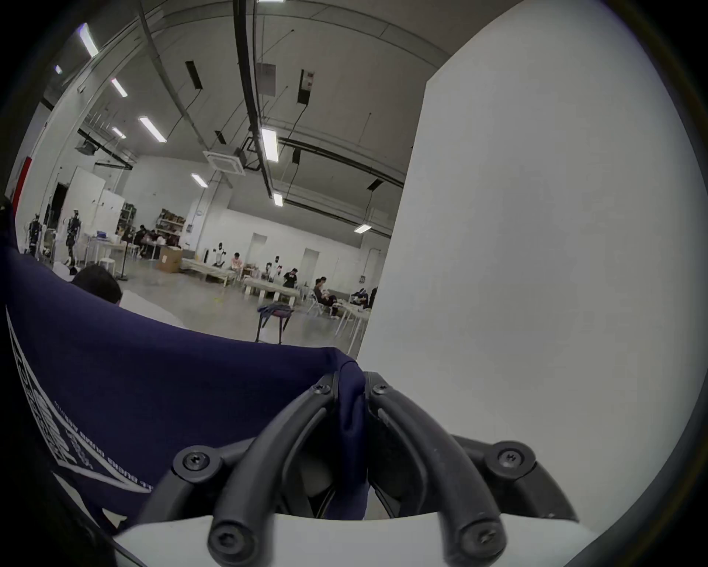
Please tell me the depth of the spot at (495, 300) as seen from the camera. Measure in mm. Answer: It's about 439 mm away.
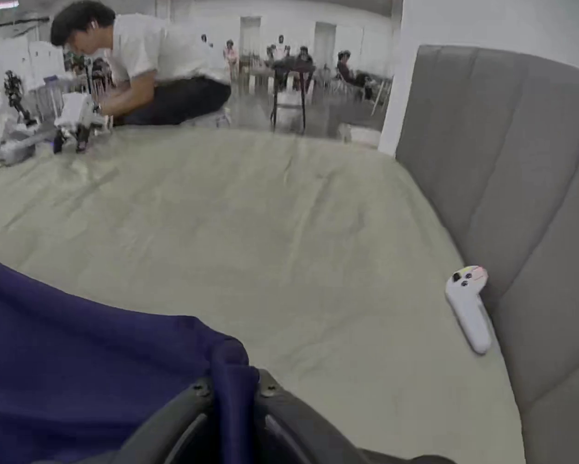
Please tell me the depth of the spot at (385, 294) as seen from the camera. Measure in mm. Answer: It's about 327 mm away.
